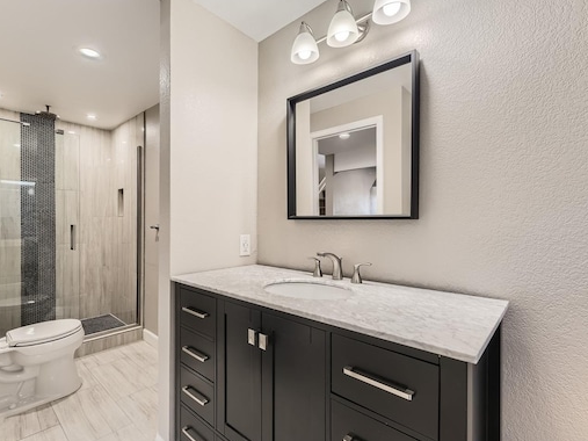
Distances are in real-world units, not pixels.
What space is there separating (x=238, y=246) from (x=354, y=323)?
43.1 inches

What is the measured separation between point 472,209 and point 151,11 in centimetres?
192

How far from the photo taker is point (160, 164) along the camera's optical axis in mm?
1566

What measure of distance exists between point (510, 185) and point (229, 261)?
1.36 m

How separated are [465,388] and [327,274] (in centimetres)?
95

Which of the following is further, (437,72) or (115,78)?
(115,78)

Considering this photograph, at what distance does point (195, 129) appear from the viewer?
1.61 m

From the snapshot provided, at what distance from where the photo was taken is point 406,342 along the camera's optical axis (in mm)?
784

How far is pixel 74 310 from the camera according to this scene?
9.90 ft

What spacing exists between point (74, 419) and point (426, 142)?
8.27 ft

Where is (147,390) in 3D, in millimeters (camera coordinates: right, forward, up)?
(-1080, 2133, -1247)

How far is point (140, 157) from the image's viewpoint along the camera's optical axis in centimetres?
312

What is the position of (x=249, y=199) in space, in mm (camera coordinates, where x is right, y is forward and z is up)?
(-293, 1929, 137)

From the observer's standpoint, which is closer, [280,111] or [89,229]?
[280,111]

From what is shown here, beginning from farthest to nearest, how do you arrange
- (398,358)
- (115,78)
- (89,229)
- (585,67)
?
(89,229), (115,78), (585,67), (398,358)

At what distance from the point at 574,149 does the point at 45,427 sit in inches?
113

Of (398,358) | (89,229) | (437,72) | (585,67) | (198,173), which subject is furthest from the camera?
(89,229)

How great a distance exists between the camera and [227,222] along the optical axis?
177cm

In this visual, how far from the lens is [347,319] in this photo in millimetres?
904

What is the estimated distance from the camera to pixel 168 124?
151 cm

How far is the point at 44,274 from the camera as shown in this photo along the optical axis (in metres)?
2.69

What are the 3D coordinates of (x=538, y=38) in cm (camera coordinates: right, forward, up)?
(83, 113, 62)
